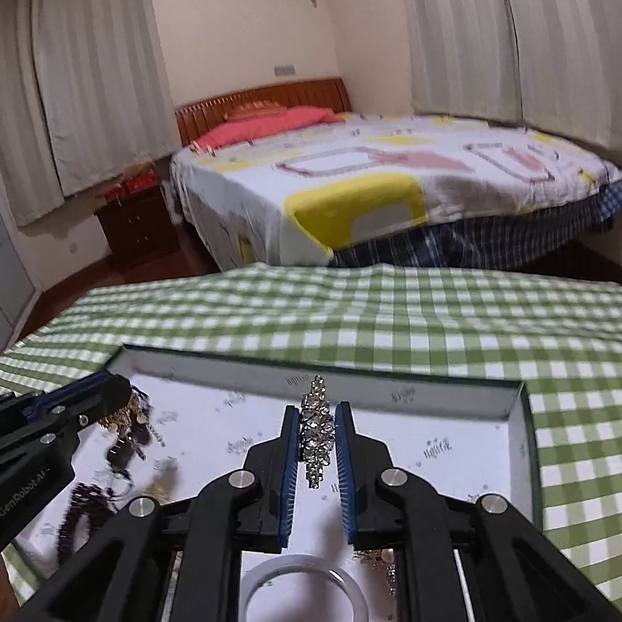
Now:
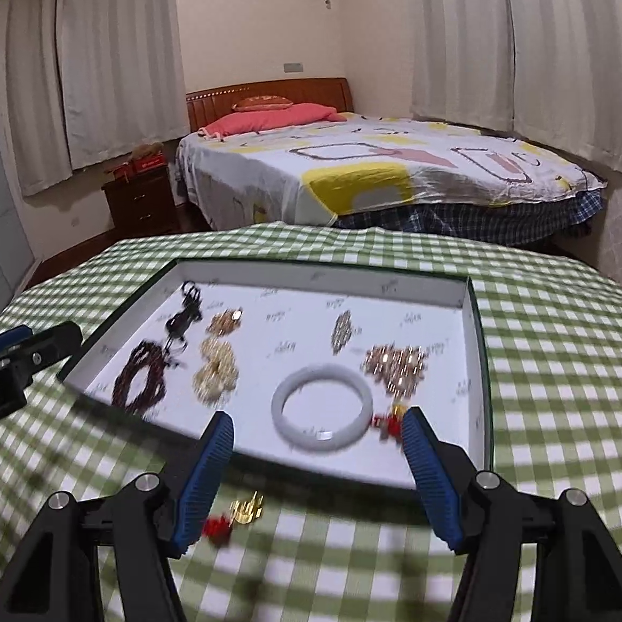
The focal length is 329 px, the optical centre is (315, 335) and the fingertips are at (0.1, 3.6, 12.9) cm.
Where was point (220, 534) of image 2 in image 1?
out of view
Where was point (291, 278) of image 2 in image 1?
[264, 382]
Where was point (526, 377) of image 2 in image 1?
[586, 534]
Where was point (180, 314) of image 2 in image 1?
[123, 438]
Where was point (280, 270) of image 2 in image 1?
[249, 370]
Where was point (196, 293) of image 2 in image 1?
[143, 401]
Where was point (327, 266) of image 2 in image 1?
[312, 370]
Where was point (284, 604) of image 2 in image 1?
out of view
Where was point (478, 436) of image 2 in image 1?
out of view
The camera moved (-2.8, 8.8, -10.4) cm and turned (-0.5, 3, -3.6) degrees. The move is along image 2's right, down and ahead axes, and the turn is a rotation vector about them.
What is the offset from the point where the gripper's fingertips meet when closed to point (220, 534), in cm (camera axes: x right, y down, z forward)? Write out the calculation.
Match in image 1: out of view, so can't triangulate
Depth ≈ 15.6 cm
Right of the camera ≈ -5.4 cm
Down from the camera ≈ 11.3 cm
Offset = (right, down, depth) − fingertips = (-5.4, 11.3, 15.6) − (0.1, 3.6, 12.9) = (-5.5, 7.7, 2.7) cm
Between the fingers? no
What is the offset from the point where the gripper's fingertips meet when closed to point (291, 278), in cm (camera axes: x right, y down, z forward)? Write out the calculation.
Match in image 1: (264, 382)
Lens distortion: small
With the camera's turn undone = (264, 382) rotated by (0.5, -3, 3.6) degrees = (243, 376)
Shift in y = 376 − 278 = 98 px
Pixels from centre = 376 − 335 = 41 px
Depth = (focal length × move down − pixels from centre × move ahead) / shift = (329 × 8.8 − 41 × (-10.4)) / 98 = (2895.2 − (-426.4)) / 98 = 3321.6 / 98 = 33.9 cm
Right of the camera = (x − centre x) × depth / focal length = (291 − 315) × 33.9 / 329 = -2.5 cm
Down from the camera = (y − centre y) × depth / focal length = (278 − 335) × 33.9 / 329 = -5.9 cm
Offset = (right, down, depth) − fingertips = (-2.5, -5.9, 33.9) − (0.1, 3.6, 12.9) = (-2.6, -9.5, 21.0) cm
Between the fingers? no
